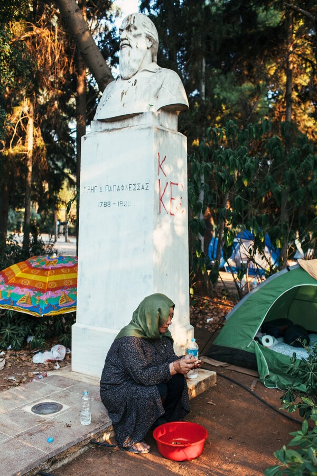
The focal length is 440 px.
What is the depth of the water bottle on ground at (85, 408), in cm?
341.8
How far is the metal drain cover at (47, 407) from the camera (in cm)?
370.3
